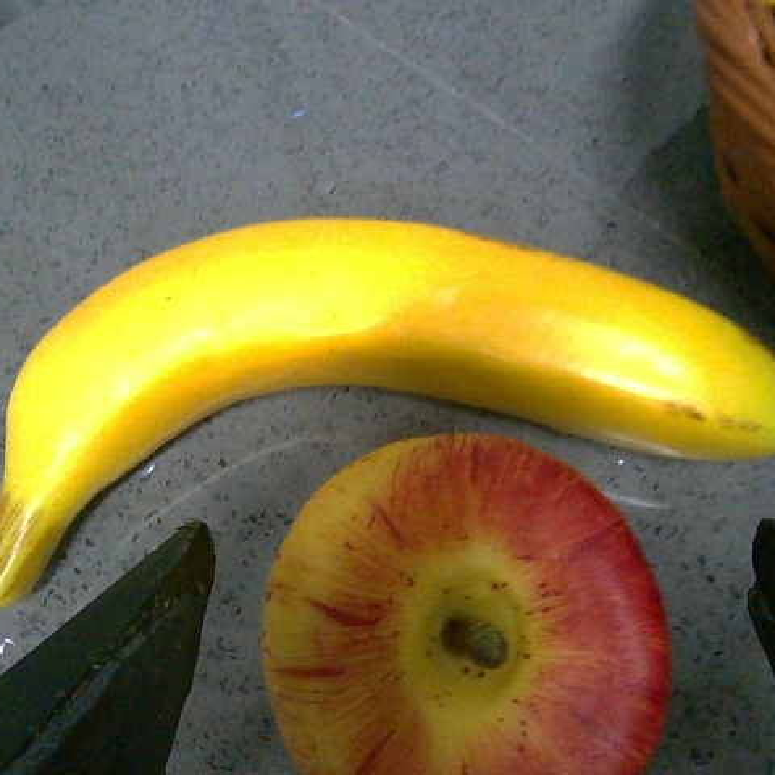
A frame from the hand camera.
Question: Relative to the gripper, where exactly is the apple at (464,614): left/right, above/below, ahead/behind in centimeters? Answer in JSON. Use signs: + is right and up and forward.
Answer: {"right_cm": -0.2, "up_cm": -0.2, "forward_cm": -1.5}

